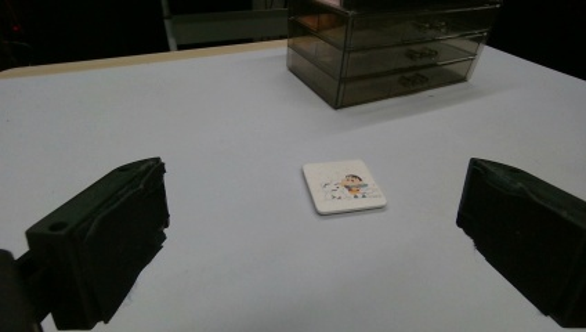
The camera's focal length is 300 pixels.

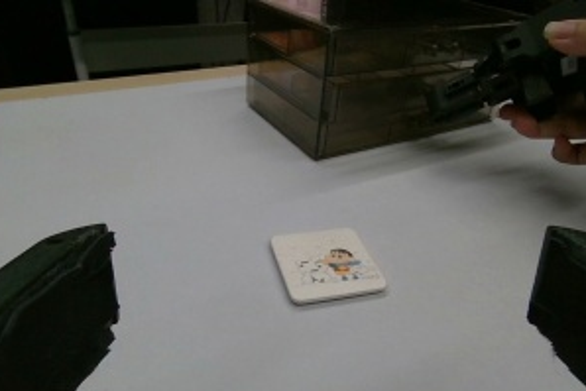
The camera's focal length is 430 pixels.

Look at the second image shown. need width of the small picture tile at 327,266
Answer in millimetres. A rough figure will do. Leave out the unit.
58
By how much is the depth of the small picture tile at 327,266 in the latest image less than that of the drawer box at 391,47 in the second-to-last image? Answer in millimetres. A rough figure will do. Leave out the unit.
84
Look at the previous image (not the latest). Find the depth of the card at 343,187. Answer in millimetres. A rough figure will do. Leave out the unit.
244
